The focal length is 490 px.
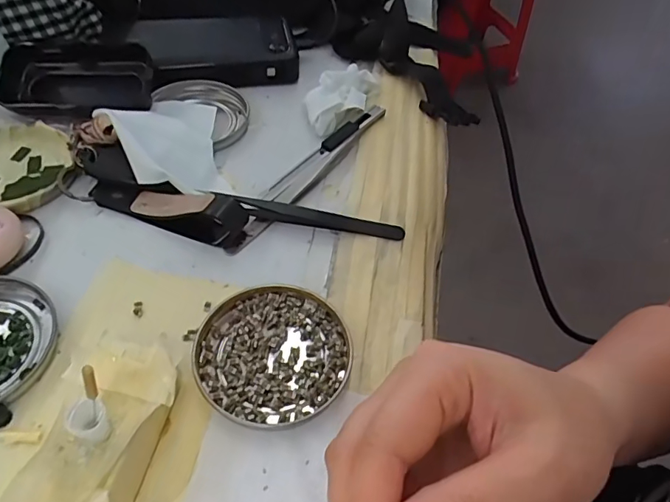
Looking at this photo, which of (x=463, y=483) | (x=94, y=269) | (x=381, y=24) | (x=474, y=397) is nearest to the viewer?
(x=463, y=483)

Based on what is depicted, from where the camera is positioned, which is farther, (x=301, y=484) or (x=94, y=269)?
(x=94, y=269)

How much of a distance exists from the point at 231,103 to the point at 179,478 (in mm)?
278

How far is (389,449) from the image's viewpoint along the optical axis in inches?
6.11

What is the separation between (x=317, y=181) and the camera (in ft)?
1.138

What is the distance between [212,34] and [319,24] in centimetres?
11.5

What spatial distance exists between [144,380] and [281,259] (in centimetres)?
11.7

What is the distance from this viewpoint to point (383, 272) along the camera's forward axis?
0.300m

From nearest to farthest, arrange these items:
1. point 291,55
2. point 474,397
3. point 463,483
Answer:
point 463,483 < point 474,397 < point 291,55

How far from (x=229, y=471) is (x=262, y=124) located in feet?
0.839

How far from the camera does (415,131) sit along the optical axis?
1.271ft

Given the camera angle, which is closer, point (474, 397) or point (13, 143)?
point (474, 397)

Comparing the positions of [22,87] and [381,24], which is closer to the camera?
[22,87]

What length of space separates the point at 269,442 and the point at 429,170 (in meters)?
0.222

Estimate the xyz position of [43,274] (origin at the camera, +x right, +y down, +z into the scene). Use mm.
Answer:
(-167, 13, 283)

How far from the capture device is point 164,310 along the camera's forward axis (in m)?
0.273

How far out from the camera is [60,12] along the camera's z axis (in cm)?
37.5

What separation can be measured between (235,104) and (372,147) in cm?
11.7

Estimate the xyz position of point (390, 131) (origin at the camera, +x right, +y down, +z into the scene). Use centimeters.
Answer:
(4.3, -9.3, 38.4)

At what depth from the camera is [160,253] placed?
11.78 inches

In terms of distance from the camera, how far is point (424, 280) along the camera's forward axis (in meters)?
0.297

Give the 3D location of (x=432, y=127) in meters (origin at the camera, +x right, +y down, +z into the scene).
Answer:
(0.077, -0.098, 0.390)

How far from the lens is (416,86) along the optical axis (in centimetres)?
40.0
